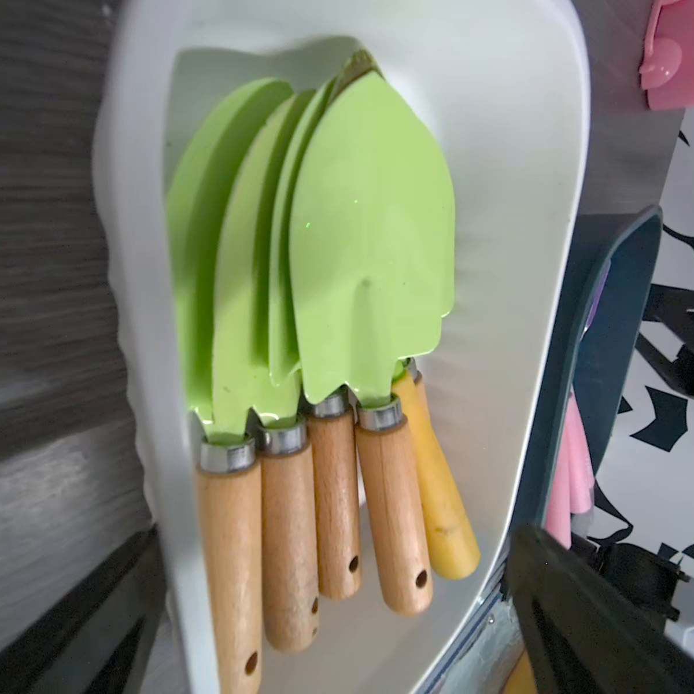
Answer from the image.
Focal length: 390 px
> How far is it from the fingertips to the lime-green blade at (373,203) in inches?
3.7
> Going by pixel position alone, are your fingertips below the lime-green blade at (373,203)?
yes
